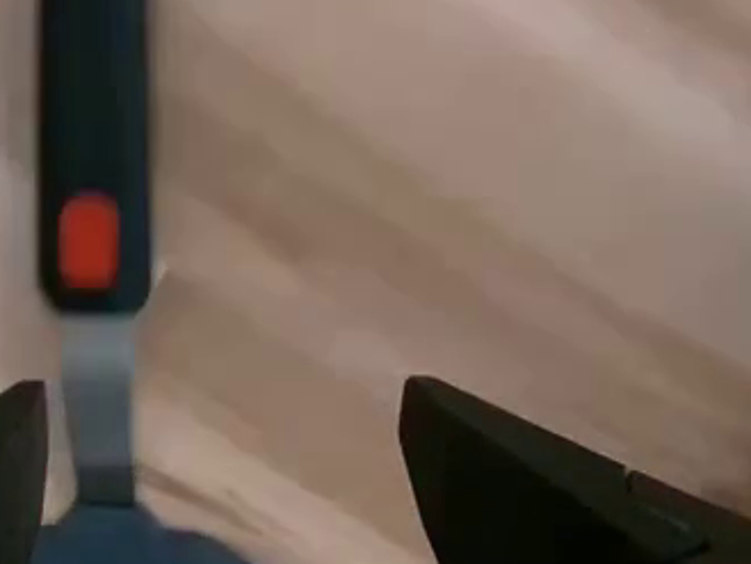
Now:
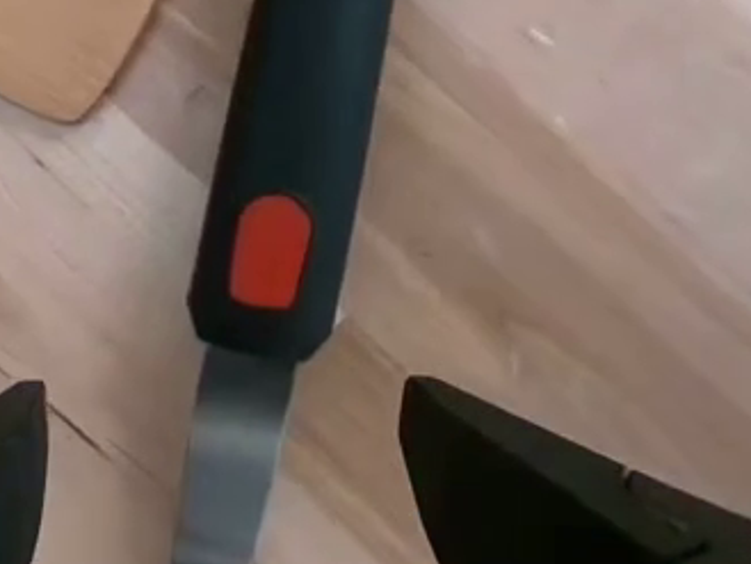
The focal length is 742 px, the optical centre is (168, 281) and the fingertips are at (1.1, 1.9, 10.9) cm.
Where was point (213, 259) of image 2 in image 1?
[48, 248]
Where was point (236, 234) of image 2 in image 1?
[59, 229]
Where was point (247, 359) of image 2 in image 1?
[97, 317]
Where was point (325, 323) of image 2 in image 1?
[143, 284]
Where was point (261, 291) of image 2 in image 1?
[86, 271]
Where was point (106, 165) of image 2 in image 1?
out of view
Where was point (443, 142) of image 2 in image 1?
[219, 109]
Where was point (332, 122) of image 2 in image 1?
[117, 124]
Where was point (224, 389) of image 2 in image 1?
[82, 342]
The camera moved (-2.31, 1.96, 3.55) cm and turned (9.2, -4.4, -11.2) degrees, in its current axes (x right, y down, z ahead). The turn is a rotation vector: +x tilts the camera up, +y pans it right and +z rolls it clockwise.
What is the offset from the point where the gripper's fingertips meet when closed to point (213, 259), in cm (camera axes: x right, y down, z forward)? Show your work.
Match in image 1: (48, 248)
Lens distortion: small
With the camera's turn undone = (48, 248) rotated by (-9.2, 4.4, 11.2) degrees = (102, 350)
Shift in x = 102 - 213 = -111 px
Pixels from centre = 102 - 168 = -66 px
Depth = (focal length × move right - pixels from centre × move ahead) / shift = (742 × (-2.31) - (-66) × 3.55) / (-111) = (-1714.02 - (-234.3)) / (-111) = -1479.72 / (-111) = 13.3 cm
Right of the camera = (x - centre x) × depth / focal length = (213 - 168) × 13.3 / 742 = 0.8 cm
Down from the camera = (y - centre y) × depth / focal length = (259 - 281) × 13.3 / 742 = -0.4 cm
Offset = (right, down, depth) - fingertips = (0.8, -0.4, 13.3) - (1.1, 1.9, 10.9) = (-0.3, -2.3, 2.4) cm
Would closing now pinch that exact spot? no
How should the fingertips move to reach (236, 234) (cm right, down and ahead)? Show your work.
Match in image 1: (59, 229)
Lens distortion: small
With the camera's turn undone = (59, 229) rotated by (-9.2, 4.4, 11.2) degrees = (117, 333)
Shift in x = 117 - 236 = -119 px
Pixels from centre = 117 - 168 = -51 px
Depth = (focal length × move right - pixels from centre × move ahead) / shift = (742 × (-2.31) - (-51) × 3.55) / (-119) = (-1714.02 - (-181.05)) / (-119) = -1532.97 / (-119) = 12.9 cm
Right of the camera = (x - centre x) × depth / focal length = (236 - 168) × 12.9 / 742 = 1.2 cm
Down from the camera = (y - centre y) × depth / focal length = (234 - 281) × 12.9 / 742 = -0.8 cm
Offset = (right, down, depth) - fingertips = (1.2, -0.8, 12.9) - (1.1, 1.9, 10.9) = (0.1, -2.7, 2.0) cm
Would closing now pinch that exact spot? no
